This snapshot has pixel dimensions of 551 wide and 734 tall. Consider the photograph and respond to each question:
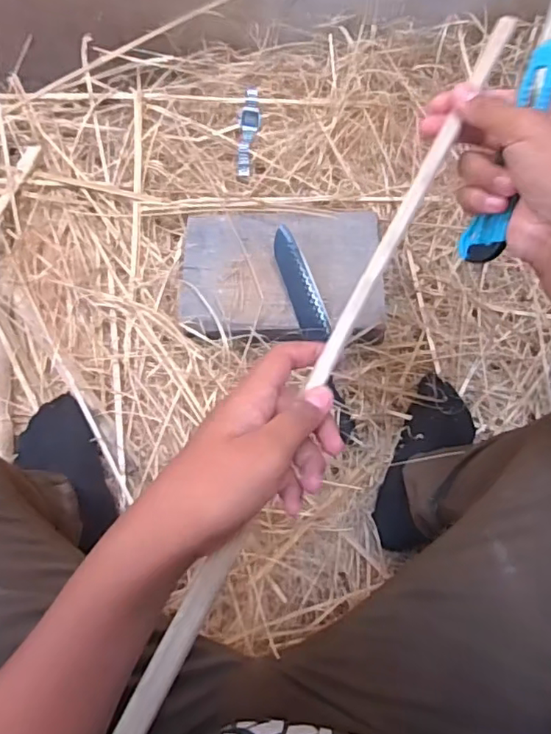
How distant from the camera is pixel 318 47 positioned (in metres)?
0.926

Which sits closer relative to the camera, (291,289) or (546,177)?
(546,177)

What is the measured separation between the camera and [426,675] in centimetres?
38.3

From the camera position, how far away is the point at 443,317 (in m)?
0.831

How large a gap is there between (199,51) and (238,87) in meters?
0.105

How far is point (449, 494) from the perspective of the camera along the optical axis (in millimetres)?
606

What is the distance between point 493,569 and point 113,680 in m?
0.251

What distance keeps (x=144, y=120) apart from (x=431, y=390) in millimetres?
602

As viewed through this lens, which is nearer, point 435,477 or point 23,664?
point 23,664

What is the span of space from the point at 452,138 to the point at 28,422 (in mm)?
672

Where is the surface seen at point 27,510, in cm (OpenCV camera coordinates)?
(-17.2, 9.9, 40.3)

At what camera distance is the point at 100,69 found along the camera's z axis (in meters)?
0.910

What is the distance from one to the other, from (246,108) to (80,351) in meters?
0.453

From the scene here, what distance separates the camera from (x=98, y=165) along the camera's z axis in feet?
2.942

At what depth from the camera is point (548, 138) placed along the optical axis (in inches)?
11.99

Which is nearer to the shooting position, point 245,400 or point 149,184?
point 245,400

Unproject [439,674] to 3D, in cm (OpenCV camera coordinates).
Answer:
(10.9, 20.3, 38.0)

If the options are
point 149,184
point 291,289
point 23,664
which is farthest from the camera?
point 149,184

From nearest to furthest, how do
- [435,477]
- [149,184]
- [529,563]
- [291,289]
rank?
[529,563] → [435,477] → [291,289] → [149,184]

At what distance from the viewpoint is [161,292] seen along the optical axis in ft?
2.730

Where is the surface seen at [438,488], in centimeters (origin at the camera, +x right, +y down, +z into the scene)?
(17.7, 13.0, 61.2)

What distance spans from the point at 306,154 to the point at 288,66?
0.584 ft

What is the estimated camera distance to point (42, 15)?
0.881 metres
